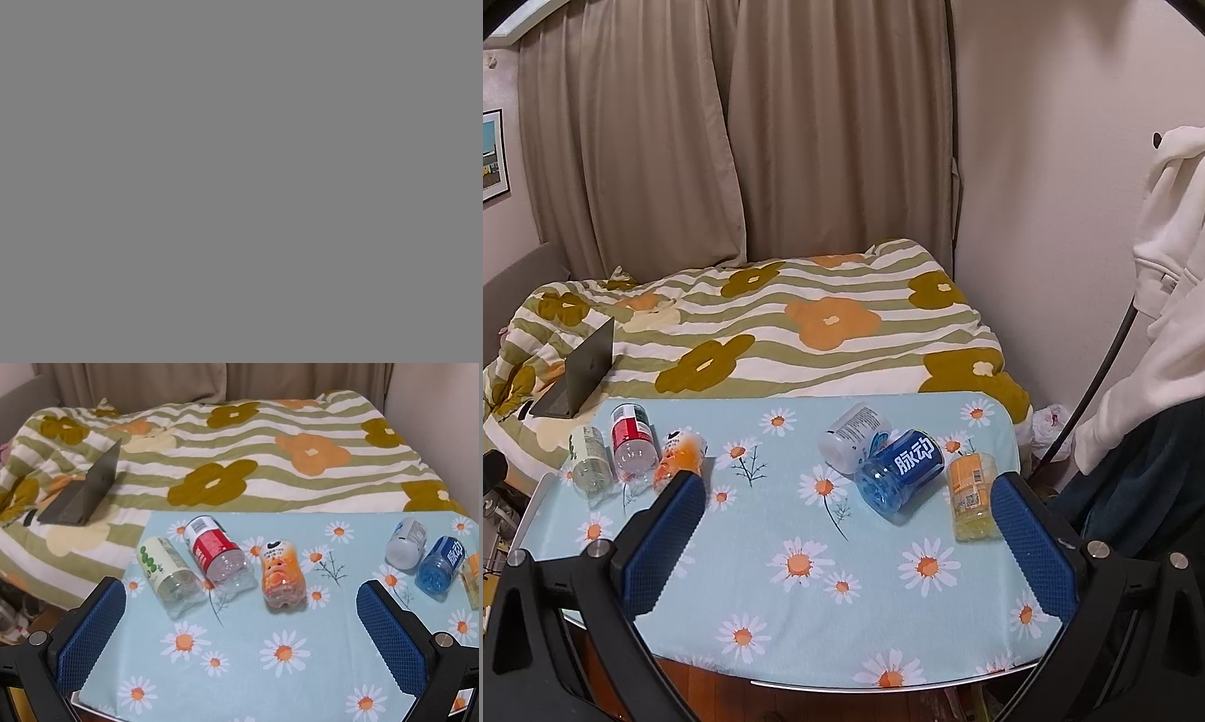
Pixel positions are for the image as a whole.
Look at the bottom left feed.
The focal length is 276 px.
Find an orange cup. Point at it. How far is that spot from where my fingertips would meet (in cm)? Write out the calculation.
Where the fingertips would meet: at (242, 573), depth ~ 13.1 cm
Orange cup: at (282, 574), depth ~ 34.3 cm
Ahead = object depth - fingertip depth = 34.3 - 13.1 = 21.2 cm
Right of the fingertips ~ 5.2 cm
Down from the fingertips ~ 6.0 cm
Total distance = sqrt(ahead**2 + right**2 + down**2) = sqrt(21.2**2 + 5.2**2 + 6.0**2) = 22.6 cm
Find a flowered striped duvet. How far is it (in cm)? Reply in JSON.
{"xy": [245, 452], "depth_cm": 98.2}
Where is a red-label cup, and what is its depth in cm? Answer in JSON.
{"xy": [218, 552], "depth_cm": 37.5}
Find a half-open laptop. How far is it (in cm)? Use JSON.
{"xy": [84, 497], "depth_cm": 72.9}
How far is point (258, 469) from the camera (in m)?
0.888
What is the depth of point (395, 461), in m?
0.902
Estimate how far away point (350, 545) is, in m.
0.444
